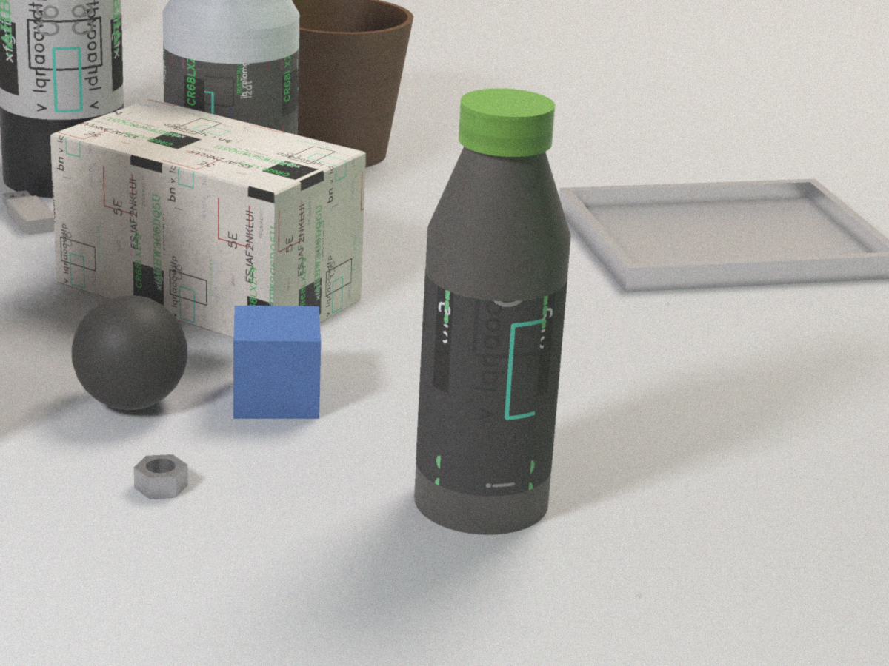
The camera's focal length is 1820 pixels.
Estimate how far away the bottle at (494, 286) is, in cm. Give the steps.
Actual size ~ 14.9 cm
Edge pixels: (476, 533), (510, 89)
Apparent size = sqrt((510 - 476)**2 + (533 - 89)**2) = 445 px
Distance from the camera = focal length * actual size / apparent size = 1820 * 14.9 / 445 = 60.9 cm
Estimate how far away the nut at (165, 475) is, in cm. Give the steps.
Actual size ~ 1.8 cm
Edge pixels: (134, 477), (188, 475)
Apparent size = sqrt((188 - 134)**2 + (477 - 475)**2) = 54 px
Distance from the camera = focal length * actual size / apparent size = 1820 * 1.8 / 54 = 60.7 cm
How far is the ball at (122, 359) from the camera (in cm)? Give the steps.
Actual size ~ 4.2 cm
Edge pixels: (89, 393), (170, 312)
Apparent size = sqrt((170 - 89)**2 + (393 - 312)**2) = 115 px
Distance from the camera = focal length * actual size / apparent size = 1820 * 4.2 / 115 = 66.5 cm
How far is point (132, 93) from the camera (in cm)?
104.2
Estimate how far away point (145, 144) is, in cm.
75.5
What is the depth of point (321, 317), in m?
0.764
